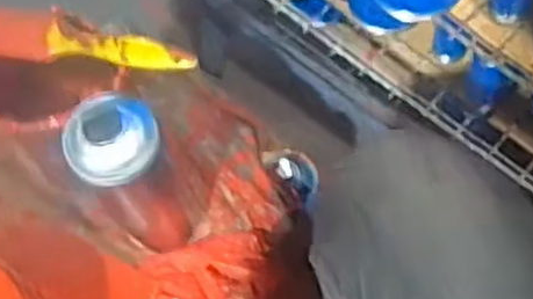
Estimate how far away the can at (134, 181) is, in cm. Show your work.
Edges: (100, 93), (162, 251)
True span ~ 12.6 cm
Span in the image = sqrt((162 - 100)**2 + (251 - 93)**2) = 170 px
Focal length ~ 810 px
Distance from the camera = focal length * true span / span in the image = 810 * 12.6 / 170 = 60.0 cm
